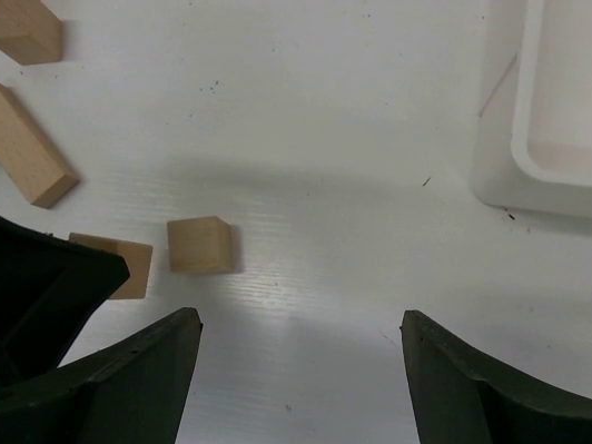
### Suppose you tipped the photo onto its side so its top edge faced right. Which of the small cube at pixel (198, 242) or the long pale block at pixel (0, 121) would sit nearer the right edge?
the long pale block

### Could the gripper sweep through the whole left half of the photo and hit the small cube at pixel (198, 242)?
yes

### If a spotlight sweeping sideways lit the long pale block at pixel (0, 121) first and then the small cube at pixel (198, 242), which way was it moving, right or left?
right

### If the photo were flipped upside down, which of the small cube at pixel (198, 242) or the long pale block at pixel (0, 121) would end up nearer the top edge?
the small cube

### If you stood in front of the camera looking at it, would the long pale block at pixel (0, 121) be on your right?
yes

